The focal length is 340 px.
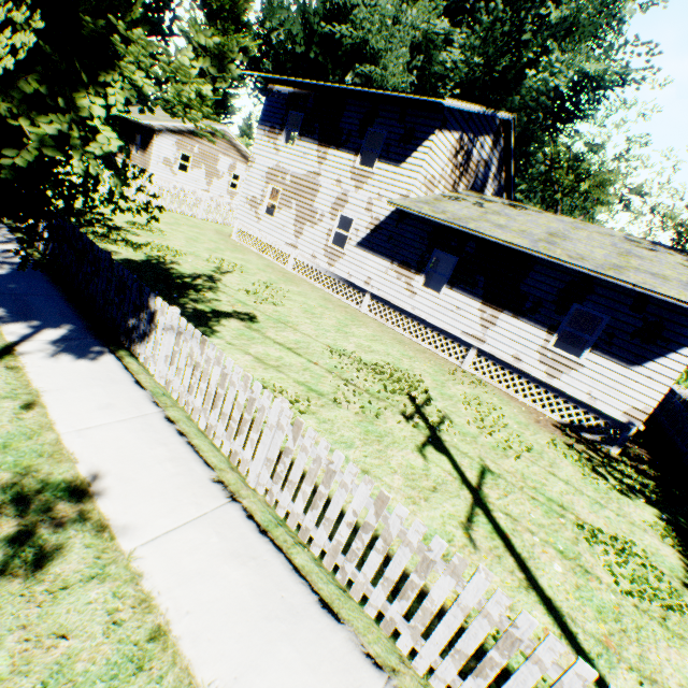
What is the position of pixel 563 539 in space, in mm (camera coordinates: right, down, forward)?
(3647, 3237, 5707)

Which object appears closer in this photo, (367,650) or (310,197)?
(367,650)

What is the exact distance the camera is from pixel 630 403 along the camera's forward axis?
1005cm

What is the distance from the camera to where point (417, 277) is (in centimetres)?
1360

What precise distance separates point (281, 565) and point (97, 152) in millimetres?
3957

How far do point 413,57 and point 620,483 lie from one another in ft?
103

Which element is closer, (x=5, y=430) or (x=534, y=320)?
(x=5, y=430)

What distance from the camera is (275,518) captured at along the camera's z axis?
155 inches

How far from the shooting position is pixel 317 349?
368 inches

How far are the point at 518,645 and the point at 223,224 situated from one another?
2551cm

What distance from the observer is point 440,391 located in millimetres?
9844

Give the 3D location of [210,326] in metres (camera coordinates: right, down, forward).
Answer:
(-3.20, -0.42, 8.22)

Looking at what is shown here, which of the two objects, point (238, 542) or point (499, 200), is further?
point (499, 200)

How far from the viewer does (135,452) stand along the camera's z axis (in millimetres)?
4066

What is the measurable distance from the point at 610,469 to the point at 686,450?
616 cm

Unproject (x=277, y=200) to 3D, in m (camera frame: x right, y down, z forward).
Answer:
(-3.41, -7.39, 17.72)

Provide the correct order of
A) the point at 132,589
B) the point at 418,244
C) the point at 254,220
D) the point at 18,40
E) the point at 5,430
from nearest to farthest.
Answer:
the point at 18,40 < the point at 132,589 < the point at 5,430 < the point at 418,244 < the point at 254,220

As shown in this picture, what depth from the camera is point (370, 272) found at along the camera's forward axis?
1484 centimetres

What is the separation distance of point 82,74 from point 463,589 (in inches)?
201

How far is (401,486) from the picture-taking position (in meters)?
5.42

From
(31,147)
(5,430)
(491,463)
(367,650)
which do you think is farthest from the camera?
(491,463)

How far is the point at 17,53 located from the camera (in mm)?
2387

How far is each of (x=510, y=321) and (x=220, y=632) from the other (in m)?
11.6
